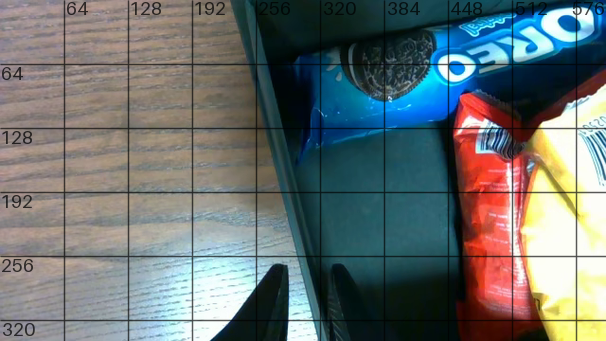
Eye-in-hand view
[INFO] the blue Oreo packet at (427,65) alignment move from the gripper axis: right: 52 mm / up: 55 mm
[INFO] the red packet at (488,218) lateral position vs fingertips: right: 81 mm
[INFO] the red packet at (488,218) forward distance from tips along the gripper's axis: 41 mm
